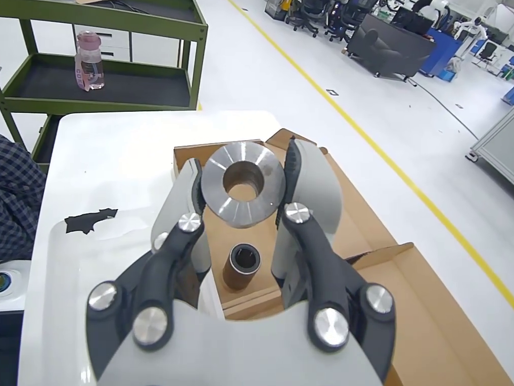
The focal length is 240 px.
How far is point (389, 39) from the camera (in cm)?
297.0
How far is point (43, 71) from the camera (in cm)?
93.7
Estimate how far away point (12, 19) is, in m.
1.97
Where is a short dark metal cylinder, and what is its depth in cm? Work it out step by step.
Pixel: (242, 263)
Edges: (227, 260), (255, 274)
Size in the image = √((255 − 227)² + (274 − 260)²) = 31 px
Physical size ≈ 4.7 cm
Depth = focal length × physical size / size in the image = 240 × 4.7 / 31 = 36.4 cm
